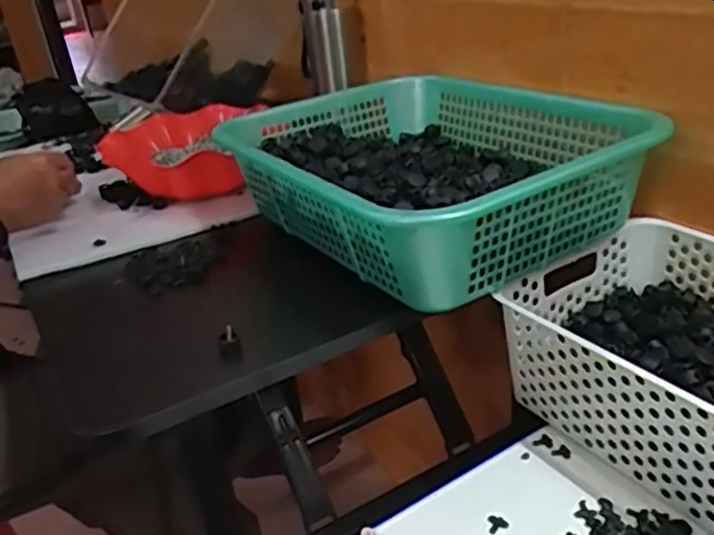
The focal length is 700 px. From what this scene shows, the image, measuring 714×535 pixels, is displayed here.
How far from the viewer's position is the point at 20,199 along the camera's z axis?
29.73 inches

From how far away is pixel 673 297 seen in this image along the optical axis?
0.613m

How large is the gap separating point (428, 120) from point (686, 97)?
31.4cm

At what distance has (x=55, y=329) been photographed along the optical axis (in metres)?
0.738

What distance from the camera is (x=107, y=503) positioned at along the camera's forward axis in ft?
2.858

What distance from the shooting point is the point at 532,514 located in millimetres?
496

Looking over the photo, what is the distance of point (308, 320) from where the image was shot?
73.0cm

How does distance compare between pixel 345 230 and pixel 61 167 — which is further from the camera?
pixel 61 167

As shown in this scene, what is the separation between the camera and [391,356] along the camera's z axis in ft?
4.647

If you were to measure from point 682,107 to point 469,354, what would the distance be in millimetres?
646

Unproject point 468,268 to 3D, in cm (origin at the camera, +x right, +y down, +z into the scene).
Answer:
(8.3, 0.1, 51.8)

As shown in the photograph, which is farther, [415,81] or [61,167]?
[415,81]

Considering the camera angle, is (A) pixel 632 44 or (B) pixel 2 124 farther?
(B) pixel 2 124

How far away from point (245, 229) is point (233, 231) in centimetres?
1.2

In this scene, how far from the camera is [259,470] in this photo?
1162 mm

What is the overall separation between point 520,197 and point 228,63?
71.5cm

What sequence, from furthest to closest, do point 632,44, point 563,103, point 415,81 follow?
point 415,81 → point 563,103 → point 632,44

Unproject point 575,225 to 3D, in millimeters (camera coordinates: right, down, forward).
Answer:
(178, -34, 569)

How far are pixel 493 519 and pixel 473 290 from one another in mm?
166

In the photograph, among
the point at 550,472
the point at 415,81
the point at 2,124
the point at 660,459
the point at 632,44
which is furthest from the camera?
the point at 2,124

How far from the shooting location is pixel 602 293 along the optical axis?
64.6 centimetres

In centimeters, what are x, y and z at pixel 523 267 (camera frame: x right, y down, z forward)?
(13.4, 0.0, 56.0)

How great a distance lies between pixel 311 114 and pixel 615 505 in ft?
1.705
